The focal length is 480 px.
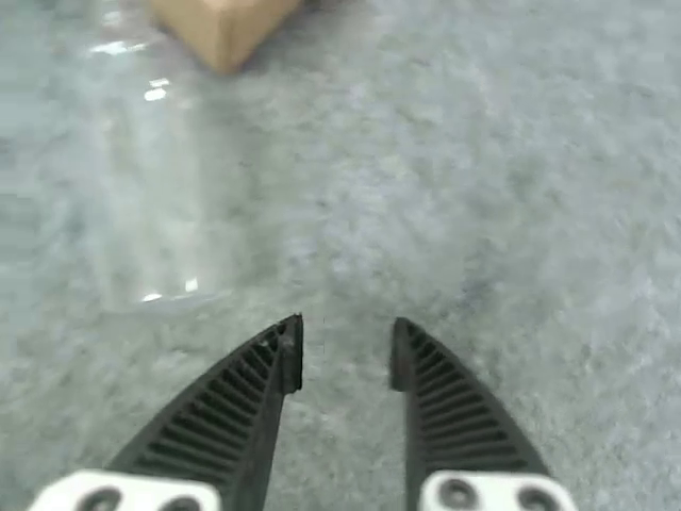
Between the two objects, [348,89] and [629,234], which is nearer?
[348,89]

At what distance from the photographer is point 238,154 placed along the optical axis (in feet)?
0.680

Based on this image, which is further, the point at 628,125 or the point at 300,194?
the point at 628,125

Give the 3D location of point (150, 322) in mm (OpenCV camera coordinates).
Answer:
(-81, 26, 194)

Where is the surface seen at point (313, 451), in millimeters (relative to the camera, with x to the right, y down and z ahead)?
(-16, 85, 210)

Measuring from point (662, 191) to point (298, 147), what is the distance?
0.203 m

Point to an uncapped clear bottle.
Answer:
(150, 181)

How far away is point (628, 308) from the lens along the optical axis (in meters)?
0.258

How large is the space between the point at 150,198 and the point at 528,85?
0.628ft

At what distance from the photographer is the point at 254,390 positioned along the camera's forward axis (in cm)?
10.6

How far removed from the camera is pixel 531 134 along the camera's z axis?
247 mm

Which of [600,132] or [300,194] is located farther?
[600,132]

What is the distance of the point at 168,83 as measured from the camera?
0.659 ft

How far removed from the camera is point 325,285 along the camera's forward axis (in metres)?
0.216

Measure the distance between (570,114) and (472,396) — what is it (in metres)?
0.205

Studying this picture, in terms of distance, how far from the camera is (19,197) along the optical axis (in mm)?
183

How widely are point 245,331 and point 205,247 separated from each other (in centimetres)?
3.9

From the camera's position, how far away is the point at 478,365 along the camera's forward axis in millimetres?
234
